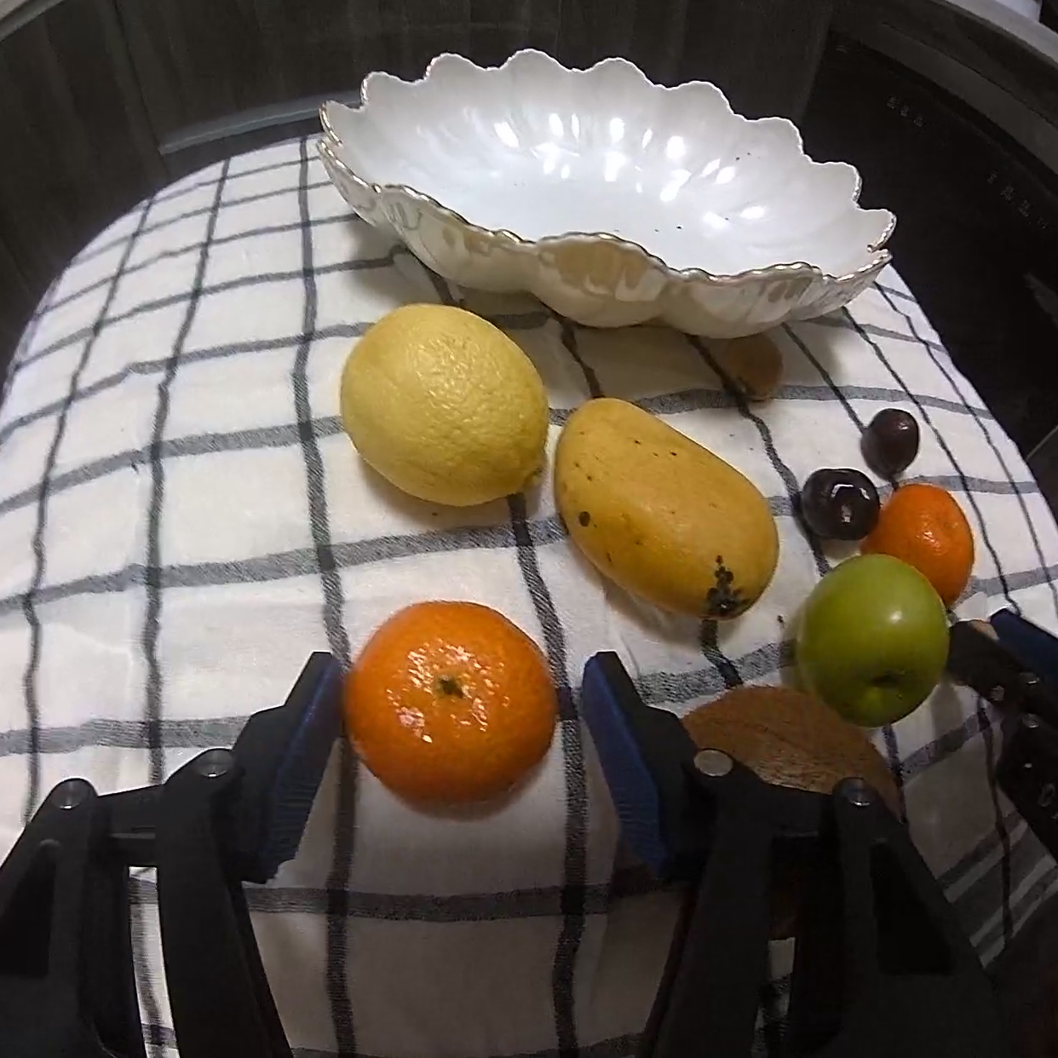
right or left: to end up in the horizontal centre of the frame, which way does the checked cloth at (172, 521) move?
Right.
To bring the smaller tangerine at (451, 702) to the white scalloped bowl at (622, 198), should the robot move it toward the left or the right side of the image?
Right.
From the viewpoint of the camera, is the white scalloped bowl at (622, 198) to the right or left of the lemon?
Right.
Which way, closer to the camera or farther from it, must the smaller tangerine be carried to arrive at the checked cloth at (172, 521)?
Farther.
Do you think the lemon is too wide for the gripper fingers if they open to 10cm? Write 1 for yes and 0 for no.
0
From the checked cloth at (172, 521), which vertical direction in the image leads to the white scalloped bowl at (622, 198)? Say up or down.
Up.
